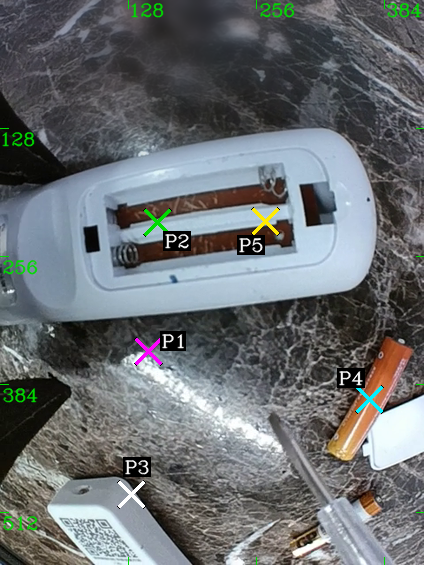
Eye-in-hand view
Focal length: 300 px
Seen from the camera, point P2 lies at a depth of 0.075 m.
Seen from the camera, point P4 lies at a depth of 0.080 m.
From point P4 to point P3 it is 0.095 m.
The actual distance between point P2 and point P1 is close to 0.044 m.
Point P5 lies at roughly 0.071 m from the camera.
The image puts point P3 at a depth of 0.095 m.
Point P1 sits 0.095 m from the camera.
